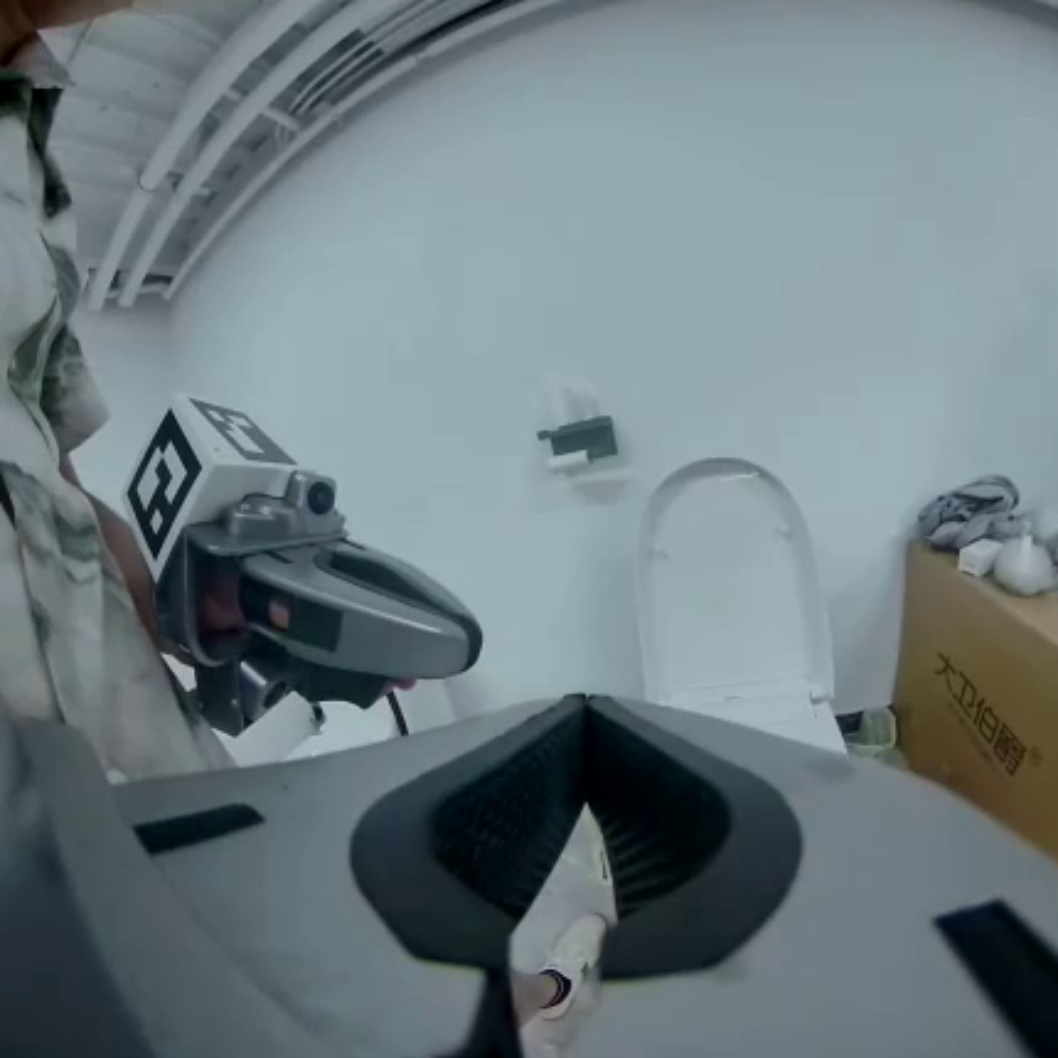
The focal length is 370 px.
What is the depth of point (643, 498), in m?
1.029
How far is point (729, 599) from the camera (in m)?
0.786
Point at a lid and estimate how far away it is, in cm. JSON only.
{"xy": [727, 572], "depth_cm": 78.5}
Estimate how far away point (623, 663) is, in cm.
116.6
